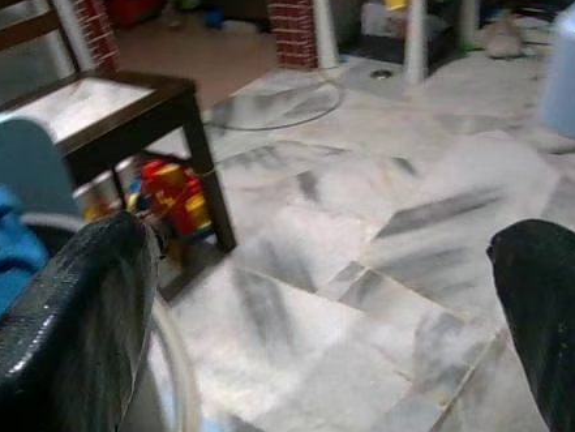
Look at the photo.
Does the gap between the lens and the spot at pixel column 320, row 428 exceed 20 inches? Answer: yes
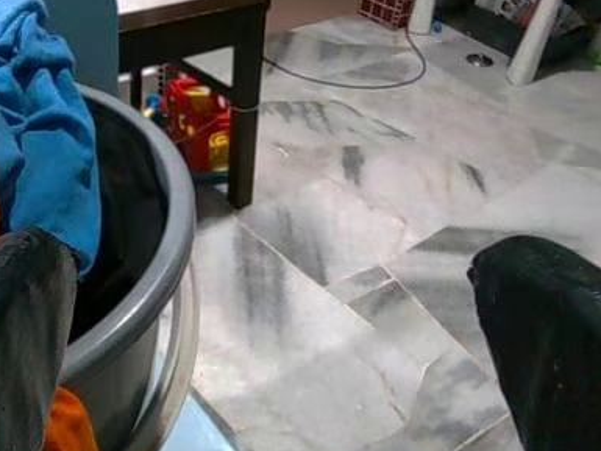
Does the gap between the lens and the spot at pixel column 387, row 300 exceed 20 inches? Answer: yes
